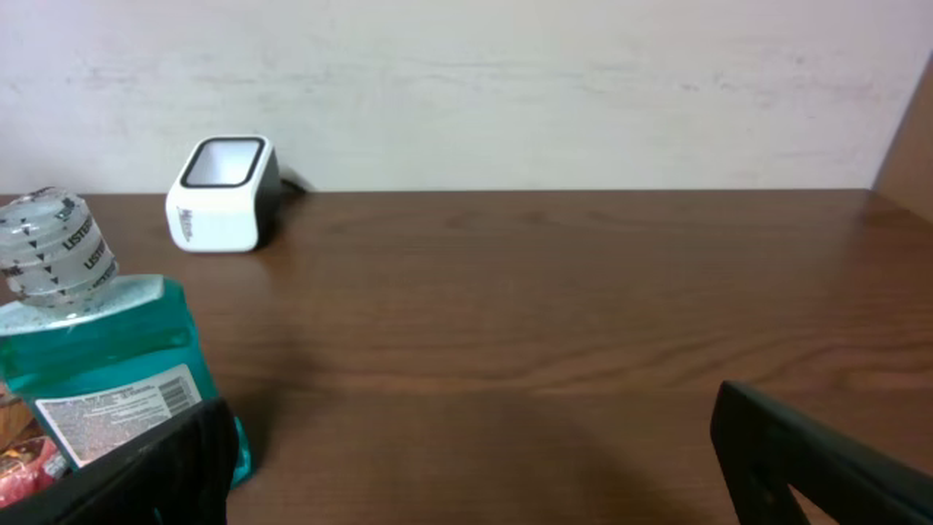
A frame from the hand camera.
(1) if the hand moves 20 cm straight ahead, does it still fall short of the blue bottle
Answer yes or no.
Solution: No.
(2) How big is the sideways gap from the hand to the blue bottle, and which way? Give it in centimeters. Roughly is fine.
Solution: Left: 15 cm.
